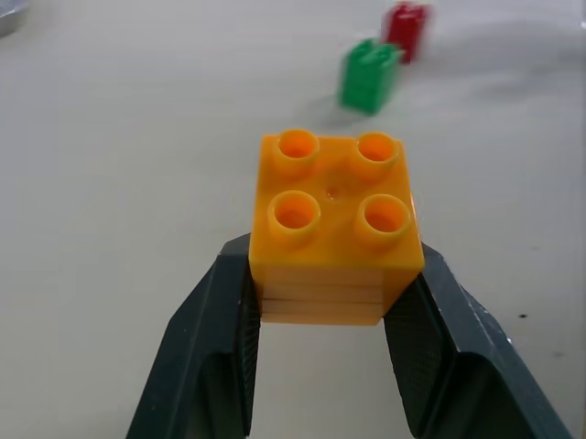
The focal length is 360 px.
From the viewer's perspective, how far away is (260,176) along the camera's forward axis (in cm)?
8.1

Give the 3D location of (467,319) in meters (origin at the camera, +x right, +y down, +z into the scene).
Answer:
(0.031, 0.017, 0.063)

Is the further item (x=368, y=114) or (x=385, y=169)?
(x=368, y=114)

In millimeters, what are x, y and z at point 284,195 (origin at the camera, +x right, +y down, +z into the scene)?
(-2, -5, 71)

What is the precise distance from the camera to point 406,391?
0.075 meters

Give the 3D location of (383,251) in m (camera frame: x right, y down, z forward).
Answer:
(0.017, 0.006, 0.070)

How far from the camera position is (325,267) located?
0.227 feet

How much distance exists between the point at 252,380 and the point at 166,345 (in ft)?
0.067

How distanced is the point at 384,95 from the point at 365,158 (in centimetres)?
21.6

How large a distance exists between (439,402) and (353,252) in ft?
0.101

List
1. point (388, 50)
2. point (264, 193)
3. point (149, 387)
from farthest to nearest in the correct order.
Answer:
point (388, 50)
point (264, 193)
point (149, 387)

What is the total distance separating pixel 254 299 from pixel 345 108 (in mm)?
225

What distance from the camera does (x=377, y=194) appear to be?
3.05 inches

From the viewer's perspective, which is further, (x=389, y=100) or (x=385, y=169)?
(x=389, y=100)

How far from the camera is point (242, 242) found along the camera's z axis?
0.282ft

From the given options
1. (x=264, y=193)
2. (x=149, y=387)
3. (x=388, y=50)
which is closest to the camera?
(x=149, y=387)

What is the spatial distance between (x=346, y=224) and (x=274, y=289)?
0.021 m

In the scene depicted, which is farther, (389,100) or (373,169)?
(389,100)

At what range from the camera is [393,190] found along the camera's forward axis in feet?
0.255

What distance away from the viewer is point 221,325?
0.062 meters

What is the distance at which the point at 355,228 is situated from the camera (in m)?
0.071

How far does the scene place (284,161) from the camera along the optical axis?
0.253ft

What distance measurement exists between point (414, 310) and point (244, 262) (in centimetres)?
3.6
